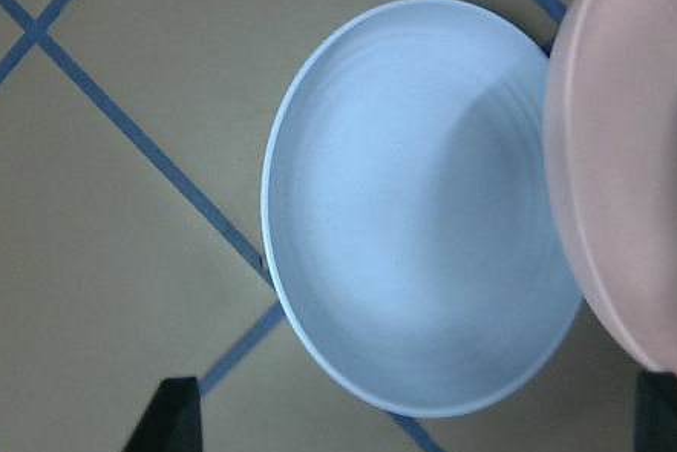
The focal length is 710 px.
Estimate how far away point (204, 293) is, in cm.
45.0
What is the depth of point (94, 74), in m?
0.449
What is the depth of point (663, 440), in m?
0.132
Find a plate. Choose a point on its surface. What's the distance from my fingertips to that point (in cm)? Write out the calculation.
Where the fingertips would meet: at (413, 389), depth ≈ 16.0 cm
Plate: at (426, 288), depth ≈ 39.4 cm
Forward = object depth - fingertip depth = 39.4 - 16.0 = 23.4 cm
Right of the fingertips ≈ 2.6 cm
Down from the fingertips ≈ 2.8 cm
Straight-line distance = √(forward² + right² + down²) = √(23.4² + 2.6² + 2.8²) = 23.7 cm
